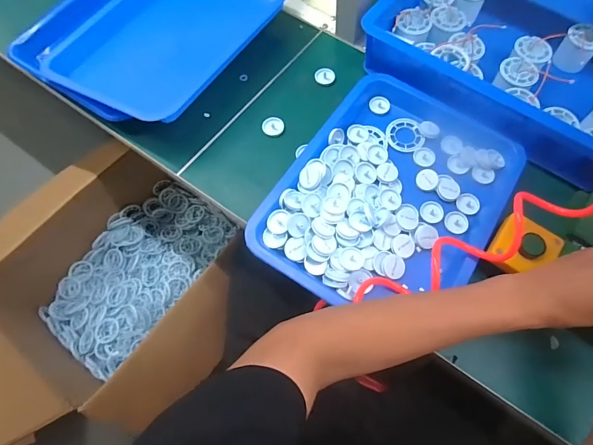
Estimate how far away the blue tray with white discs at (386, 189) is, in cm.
48.6
